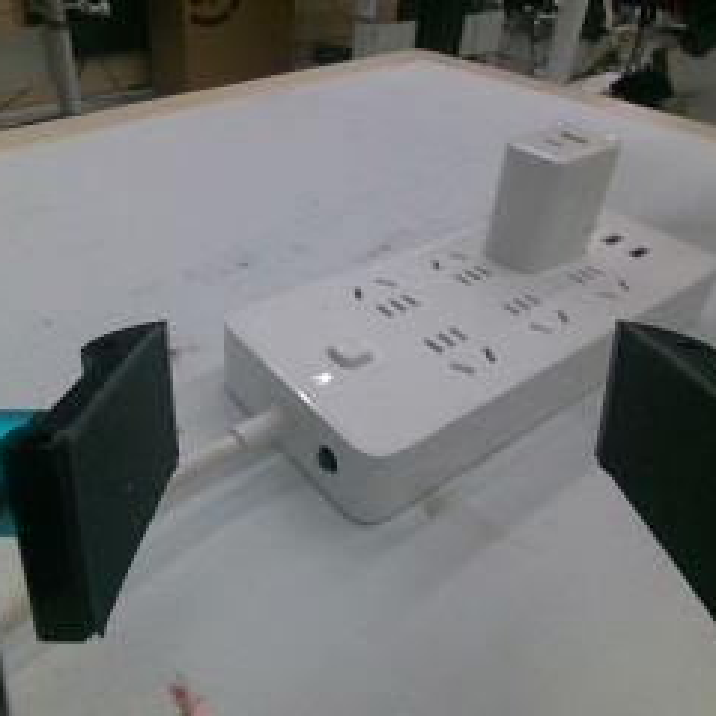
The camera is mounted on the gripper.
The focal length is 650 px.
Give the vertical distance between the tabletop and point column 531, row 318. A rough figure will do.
Relative to the tabletop, the height of point column 531, row 318 is 3 cm.
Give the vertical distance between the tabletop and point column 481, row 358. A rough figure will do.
Relative to the tabletop, the height of point column 481, row 358 is 3 cm.
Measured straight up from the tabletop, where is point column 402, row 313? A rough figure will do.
Relative to the tabletop, the height of point column 402, row 313 is 3 cm.
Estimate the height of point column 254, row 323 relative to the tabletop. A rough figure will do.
Point column 254, row 323 is 3 cm above the tabletop.
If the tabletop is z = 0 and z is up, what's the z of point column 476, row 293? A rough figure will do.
Point column 476, row 293 is 3 cm above the tabletop.
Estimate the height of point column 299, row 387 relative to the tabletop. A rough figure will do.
Relative to the tabletop, the height of point column 299, row 387 is 3 cm.
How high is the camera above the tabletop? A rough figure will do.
The lens's height over the tabletop is 16 cm.
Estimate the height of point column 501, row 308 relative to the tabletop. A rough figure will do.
Point column 501, row 308 is 3 cm above the tabletop.
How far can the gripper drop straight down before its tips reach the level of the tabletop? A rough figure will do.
To bring its tips level with the tabletop, the hand must descend 9 cm.
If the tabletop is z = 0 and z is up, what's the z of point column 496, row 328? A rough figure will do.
Point column 496, row 328 is 3 cm above the tabletop.
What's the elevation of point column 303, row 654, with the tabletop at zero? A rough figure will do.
Measured up from the tabletop, point column 303, row 654 is at 0 cm.
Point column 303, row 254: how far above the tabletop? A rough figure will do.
Point column 303, row 254 is 0 cm above the tabletop.
